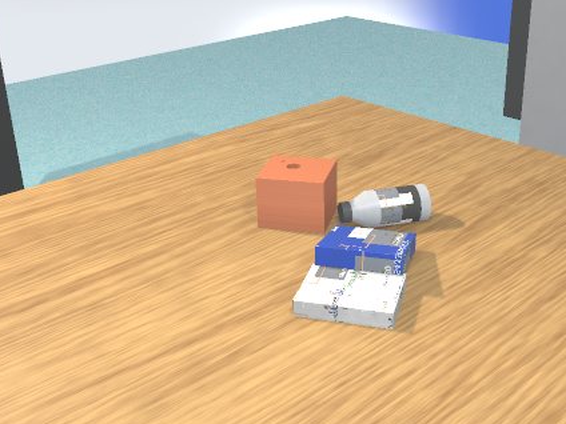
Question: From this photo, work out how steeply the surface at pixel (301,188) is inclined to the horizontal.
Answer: 89 degrees

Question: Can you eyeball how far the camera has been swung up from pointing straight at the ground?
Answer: 65 degrees

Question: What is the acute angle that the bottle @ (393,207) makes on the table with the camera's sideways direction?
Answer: 13 degrees

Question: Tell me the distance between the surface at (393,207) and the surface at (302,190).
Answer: 5 inches

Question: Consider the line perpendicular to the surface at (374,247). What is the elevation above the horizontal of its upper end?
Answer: 80 degrees

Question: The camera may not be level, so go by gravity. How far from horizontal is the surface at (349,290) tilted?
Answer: 0 degrees

